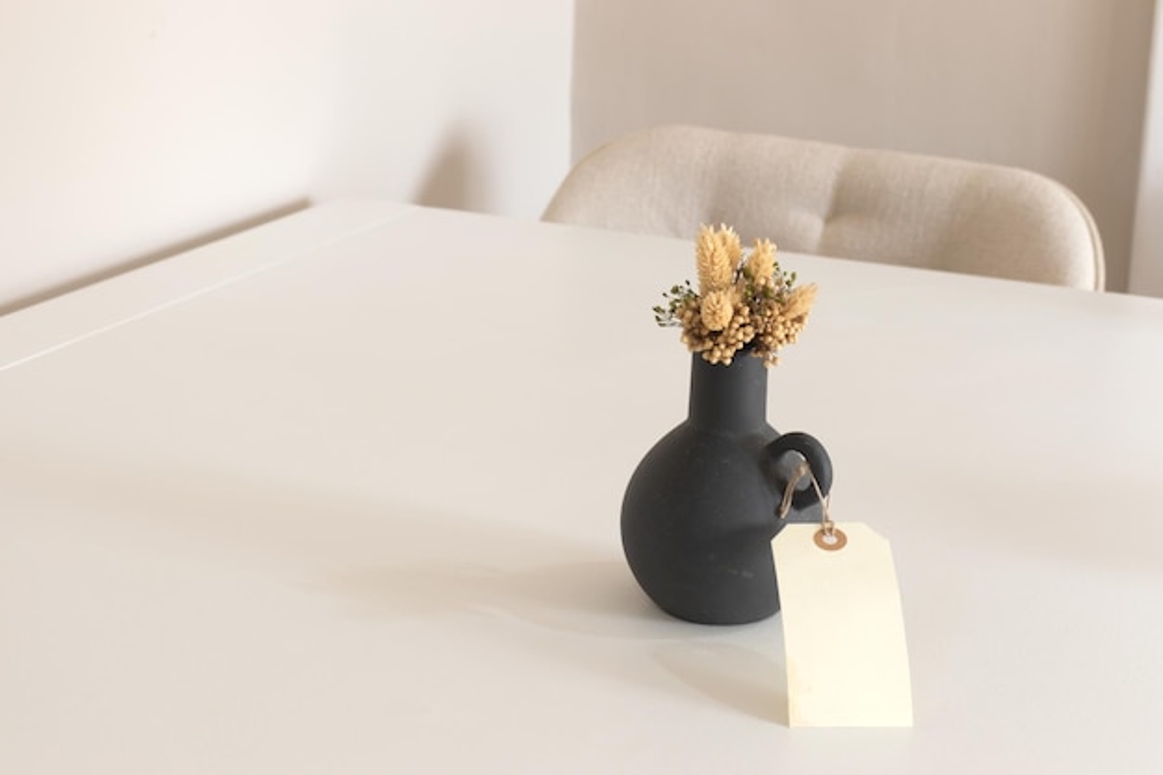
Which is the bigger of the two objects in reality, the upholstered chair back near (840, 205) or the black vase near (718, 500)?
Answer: upholstered chair back
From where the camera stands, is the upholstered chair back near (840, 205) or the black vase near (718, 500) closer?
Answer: black vase
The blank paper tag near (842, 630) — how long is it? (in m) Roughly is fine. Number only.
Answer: 0.1
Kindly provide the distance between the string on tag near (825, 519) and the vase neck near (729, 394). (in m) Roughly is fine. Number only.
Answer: 0.1
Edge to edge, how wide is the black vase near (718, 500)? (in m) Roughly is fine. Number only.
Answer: 0.1
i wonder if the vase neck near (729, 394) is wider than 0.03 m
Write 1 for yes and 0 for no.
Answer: 1
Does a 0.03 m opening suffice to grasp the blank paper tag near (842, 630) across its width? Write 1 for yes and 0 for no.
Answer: 0
